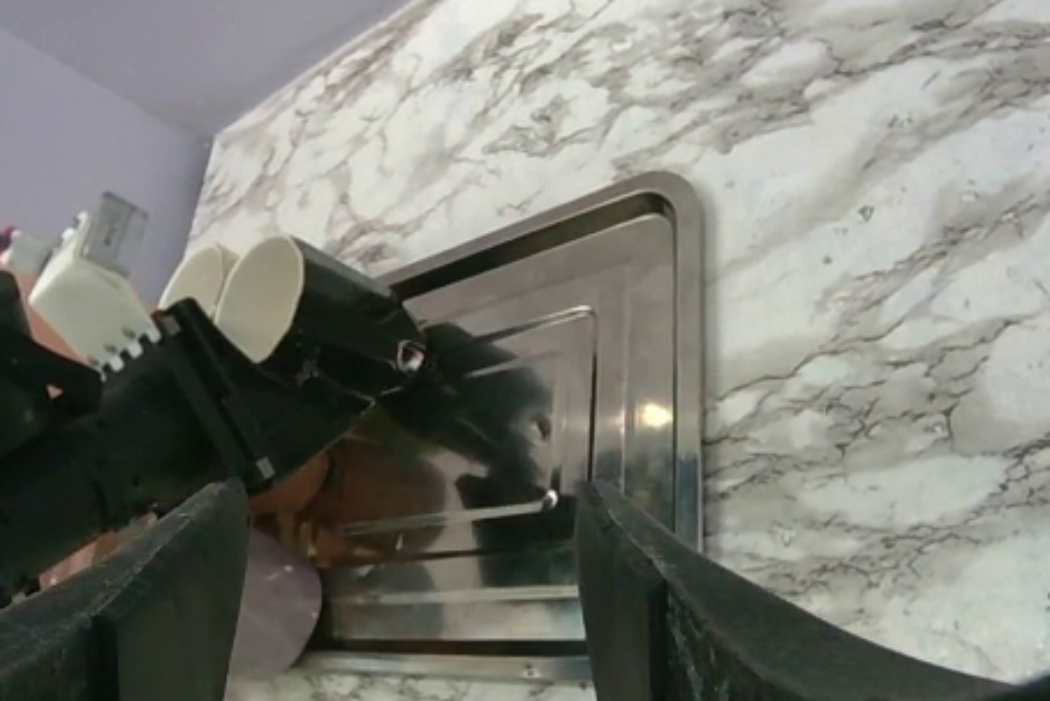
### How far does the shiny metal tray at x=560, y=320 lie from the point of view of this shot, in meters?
Close to 0.50 m.

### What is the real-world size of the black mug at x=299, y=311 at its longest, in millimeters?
Maybe 123 mm.

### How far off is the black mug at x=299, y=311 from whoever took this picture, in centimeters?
It's 48 cm away.

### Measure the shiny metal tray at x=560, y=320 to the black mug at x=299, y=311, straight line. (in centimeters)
Approximately 14 cm.

